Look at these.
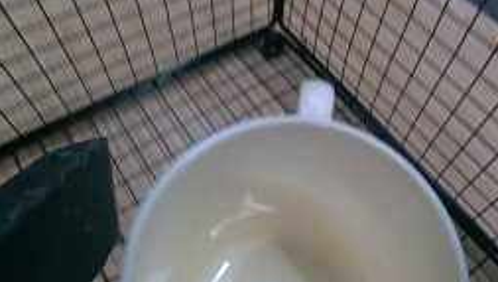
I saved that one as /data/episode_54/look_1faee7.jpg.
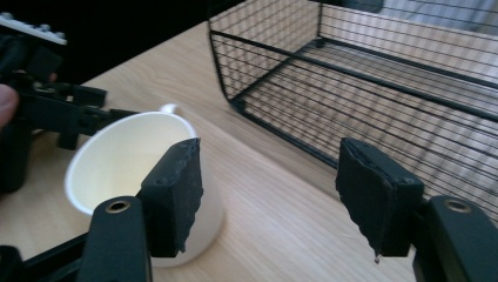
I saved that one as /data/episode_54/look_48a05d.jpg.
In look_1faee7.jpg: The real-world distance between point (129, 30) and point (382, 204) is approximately 8.3in.
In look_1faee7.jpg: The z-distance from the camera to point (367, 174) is 4.9in.
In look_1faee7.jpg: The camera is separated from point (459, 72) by 10.1in.
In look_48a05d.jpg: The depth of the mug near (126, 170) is 7.8in.
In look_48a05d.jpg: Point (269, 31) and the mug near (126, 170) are 14.2in apart.
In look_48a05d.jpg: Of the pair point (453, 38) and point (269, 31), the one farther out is point (269, 31).
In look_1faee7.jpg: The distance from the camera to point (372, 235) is 5.3in.
